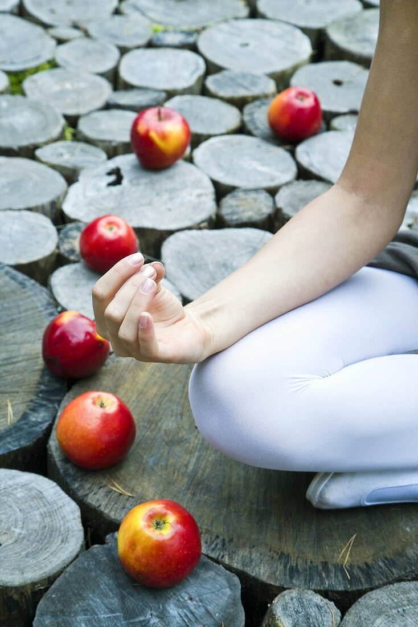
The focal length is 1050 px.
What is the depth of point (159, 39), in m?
1.903
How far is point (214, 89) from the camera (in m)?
1.723
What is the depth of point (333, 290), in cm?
99.6
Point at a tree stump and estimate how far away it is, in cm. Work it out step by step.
Location: (144, 199)
Endpoints: (69, 192), (216, 205)
Span in pixels = √((216 - 69)² + (205 - 192)²) = 148 px
Physical span ≈ 19.6 cm
Depth = focal length × physical span / span in pixels = 1050 × 19.6 / 148 = 139.1 cm
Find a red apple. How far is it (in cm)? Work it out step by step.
Location: (159, 543)
Endpoints: (158, 500), (160, 587)
Span in pixels = √((160 - 158)² + (587 - 500)²) = 87 px
Physical span ≈ 7.4 cm
Depth = focal length × physical span / span in pixels = 1050 × 7.4 / 87 = 89.3 cm
